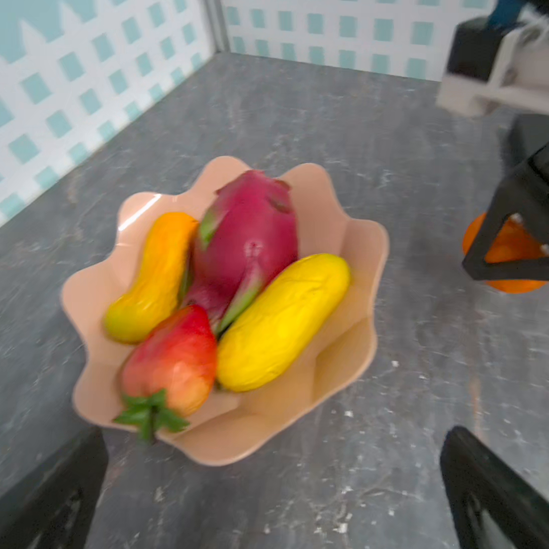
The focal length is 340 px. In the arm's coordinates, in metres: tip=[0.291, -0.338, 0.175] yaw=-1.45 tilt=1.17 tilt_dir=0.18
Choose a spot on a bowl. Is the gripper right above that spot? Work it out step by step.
Bowl: at (236, 422)
Where the gripper would land: (303, 515)
Offset right in the picture ≈ -0.036 m
Offset up in the picture ≈ 0.043 m
Picture right, in the arm's axes = (cos(yaw), sin(yaw)) = (cos(-1.45), sin(-1.45)) = (0.121, -0.993)
Picture up, in the arm's axes = (-sin(yaw), cos(yaw)) = (0.993, 0.121)
Move = offset right × picture right + offset up × picture up = -0.036 × (0.121, -0.993) + 0.043 × (0.993, 0.121) = (0.038, 0.041) m
New position = tip + move = (0.291, -0.338) + (0.038, 0.041) = (0.329, -0.297) m
Distance to move = √(0.038² + 0.041²) = 0.056 m
Lined up (within 0.02 m)? 0.056 ≥ 0.02, so no
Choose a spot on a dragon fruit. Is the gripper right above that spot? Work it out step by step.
Dragon fruit: at (246, 237)
Where the gripper would land: (303, 515)
Offset right in the picture ≈ -0.026 m
Offset up in the picture ≈ 0.153 m
Picture right, in the arm's axes = (cos(yaw), sin(yaw)) = (cos(-1.45), sin(-1.45)) = (0.121, -0.993)
Picture up, in the arm's axes = (-sin(yaw), cos(yaw)) = (0.993, 0.121)
Move = offset right × picture right + offset up × picture up = -0.026 × (0.121, -0.993) + 0.153 × (0.993, 0.121) = (0.149, 0.044) m
New position = tip + move = (0.291, -0.338) + (0.149, 0.044) = (0.440, -0.294) m
Distance to move = √(0.149² + 0.044²) = 0.155 m
Lined up (within 0.02 m)? 0.155 ≥ 0.02, so no
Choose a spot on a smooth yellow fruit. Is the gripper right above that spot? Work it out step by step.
Smooth yellow fruit: at (266, 338)
Where the gripper would land: (303, 515)
Offset right in the picture ≈ -0.014 m
Offset up in the picture ≈ 0.087 m
Picture right, in the arm's axes = (cos(yaw), sin(yaw)) = (cos(-1.45), sin(-1.45)) = (0.121, -0.993)
Picture up, in the arm's axes = (-sin(yaw), cos(yaw)) = (0.993, 0.121)
Move = offset right × picture right + offset up × picture up = -0.014 × (0.121, -0.993) + 0.087 × (0.993, 0.121) = (0.085, 0.024) m
New position = tip + move = (0.291, -0.338) + (0.085, 0.024) = (0.376, -0.314) m
Distance to move = √(0.085² + 0.024²) = 0.088 m
Lined up (within 0.02 m)? 0.088 ≥ 0.02, so no
